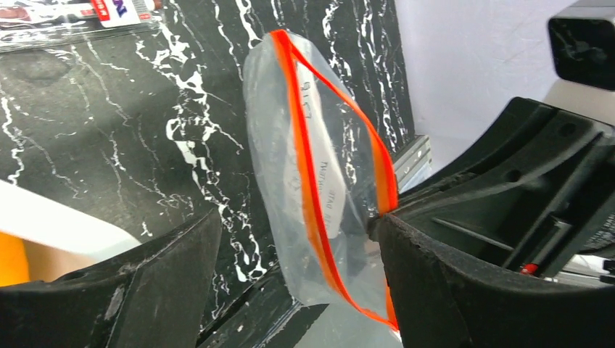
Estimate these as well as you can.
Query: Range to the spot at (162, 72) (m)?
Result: 0.289
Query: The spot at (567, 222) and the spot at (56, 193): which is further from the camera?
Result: spot at (56, 193)
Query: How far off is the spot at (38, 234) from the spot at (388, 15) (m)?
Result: 0.642
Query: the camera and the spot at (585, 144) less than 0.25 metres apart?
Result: yes
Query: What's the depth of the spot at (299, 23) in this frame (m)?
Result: 0.420
